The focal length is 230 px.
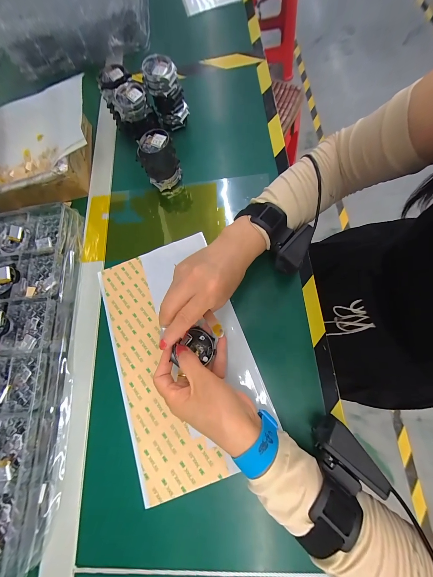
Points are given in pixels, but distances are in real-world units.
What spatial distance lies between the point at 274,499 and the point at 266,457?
1.15 inches

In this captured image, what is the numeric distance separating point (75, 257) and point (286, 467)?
1.229 feet

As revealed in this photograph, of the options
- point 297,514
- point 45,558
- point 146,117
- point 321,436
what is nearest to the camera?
point 297,514

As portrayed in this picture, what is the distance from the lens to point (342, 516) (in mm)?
176

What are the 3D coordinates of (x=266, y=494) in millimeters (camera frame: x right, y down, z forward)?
(39, 164, 179)

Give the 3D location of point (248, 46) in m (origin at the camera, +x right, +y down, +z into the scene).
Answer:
(0.086, -0.660, 0.614)

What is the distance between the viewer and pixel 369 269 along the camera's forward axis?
37.1cm

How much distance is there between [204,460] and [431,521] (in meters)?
1.059

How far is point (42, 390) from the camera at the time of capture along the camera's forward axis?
0.910 feet

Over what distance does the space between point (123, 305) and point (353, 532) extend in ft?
1.053

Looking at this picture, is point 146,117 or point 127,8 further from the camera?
point 127,8

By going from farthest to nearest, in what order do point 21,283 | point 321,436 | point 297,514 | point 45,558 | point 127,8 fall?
point 127,8
point 21,283
point 45,558
point 321,436
point 297,514

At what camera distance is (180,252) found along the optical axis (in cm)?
33.6

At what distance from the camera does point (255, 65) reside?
1.487 ft

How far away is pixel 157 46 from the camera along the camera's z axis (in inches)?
25.52

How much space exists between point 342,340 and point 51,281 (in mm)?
465

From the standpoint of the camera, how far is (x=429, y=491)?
77.3cm

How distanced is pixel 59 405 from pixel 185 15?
2.756ft

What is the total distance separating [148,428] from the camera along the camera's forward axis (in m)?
0.267

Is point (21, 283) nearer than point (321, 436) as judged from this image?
No

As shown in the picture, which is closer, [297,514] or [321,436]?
[297,514]

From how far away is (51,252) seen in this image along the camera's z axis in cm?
33.3

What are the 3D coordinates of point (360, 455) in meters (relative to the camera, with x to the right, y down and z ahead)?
(0.133, 0.155, 0.208)
